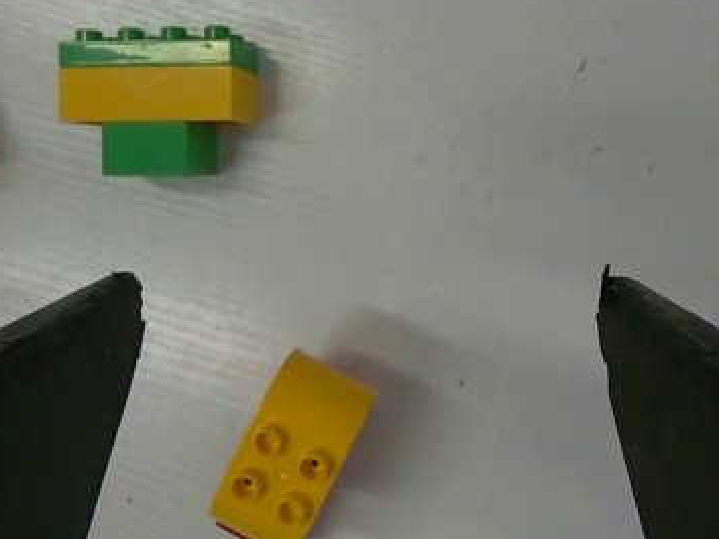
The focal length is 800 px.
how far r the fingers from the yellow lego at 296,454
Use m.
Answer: Approx. 0.121 m.
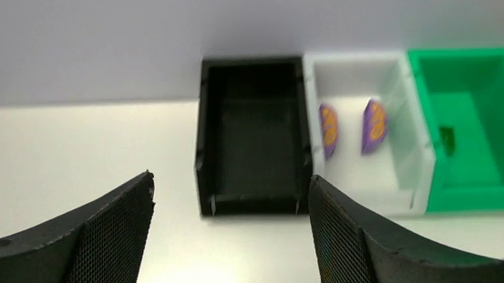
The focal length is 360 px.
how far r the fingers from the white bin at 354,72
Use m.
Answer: Approx. 0.337 m.
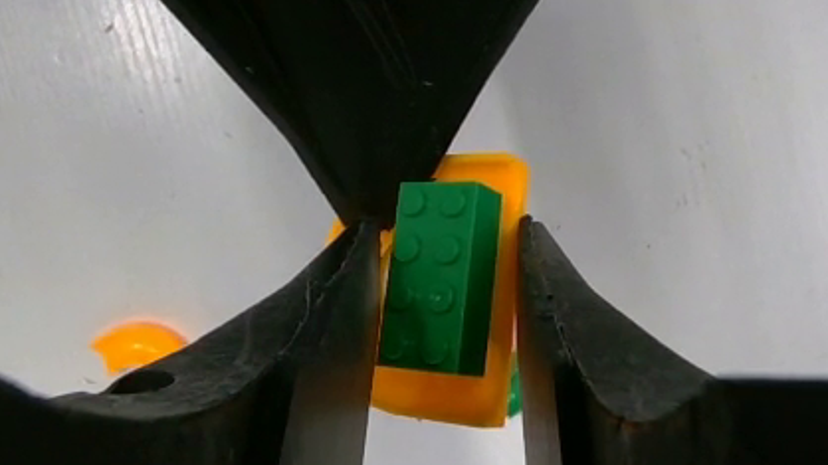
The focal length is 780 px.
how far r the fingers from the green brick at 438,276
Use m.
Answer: Approx. 0.020 m.
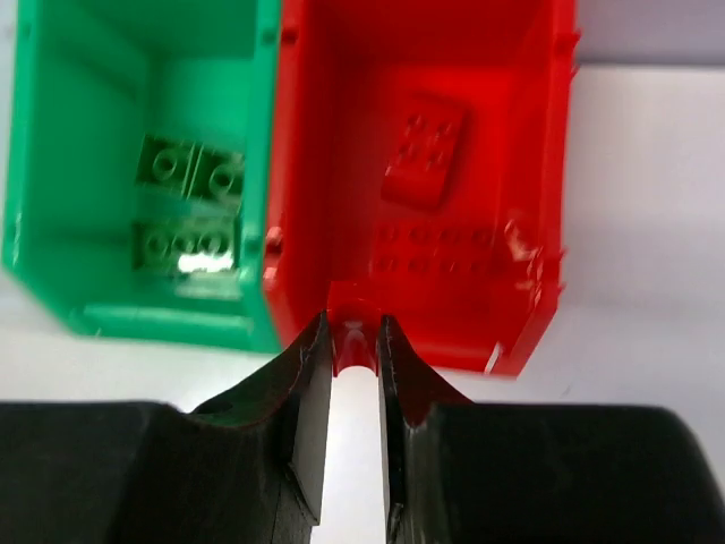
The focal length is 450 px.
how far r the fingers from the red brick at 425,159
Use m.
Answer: Approx. 0.123 m.
